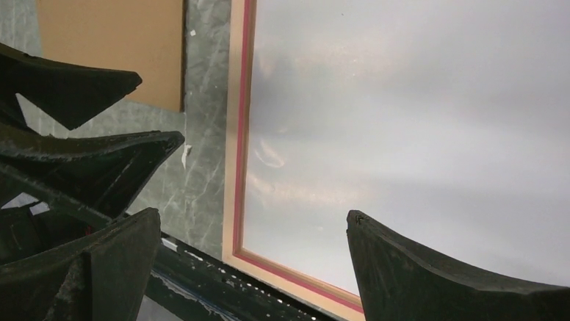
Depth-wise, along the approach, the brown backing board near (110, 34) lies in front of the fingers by 30 centimetres.
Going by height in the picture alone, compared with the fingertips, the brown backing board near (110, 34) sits higher.
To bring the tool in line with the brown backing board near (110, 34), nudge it left.
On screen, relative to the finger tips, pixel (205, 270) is lower.
